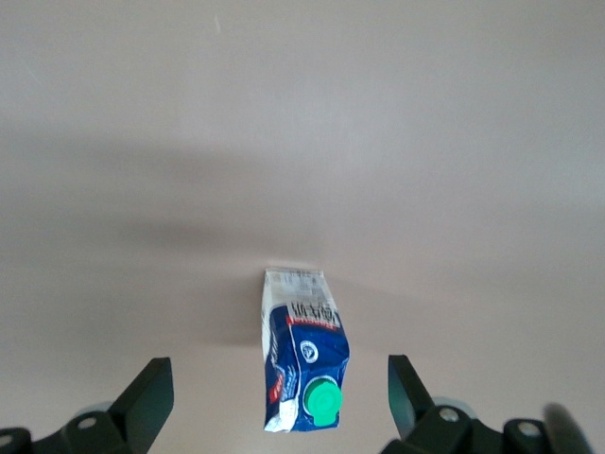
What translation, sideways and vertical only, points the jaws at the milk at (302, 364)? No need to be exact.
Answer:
10 mm to the right, 68 mm down.
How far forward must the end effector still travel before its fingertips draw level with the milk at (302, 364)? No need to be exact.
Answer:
Approximately 131 mm.
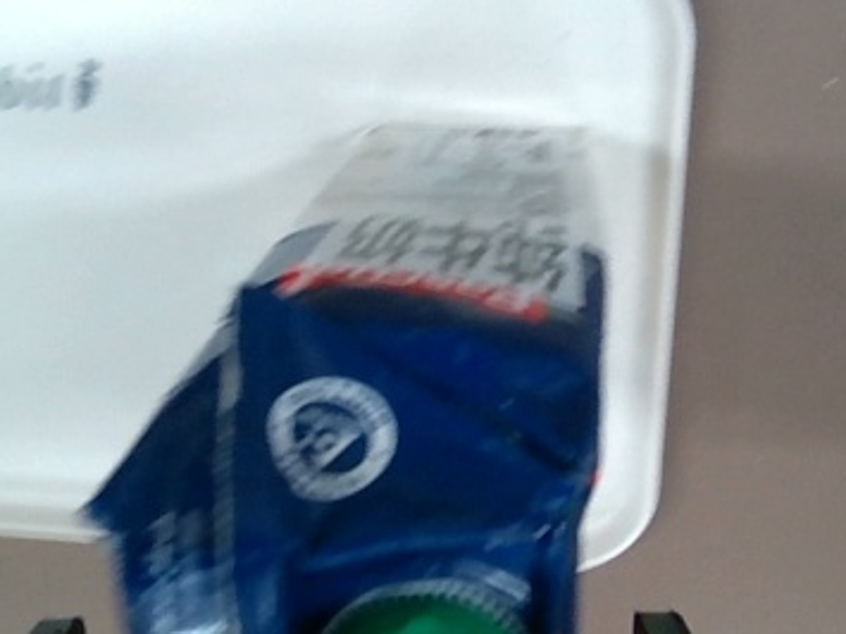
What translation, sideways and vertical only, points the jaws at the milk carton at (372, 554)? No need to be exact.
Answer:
4 mm to the right, 32 mm up.
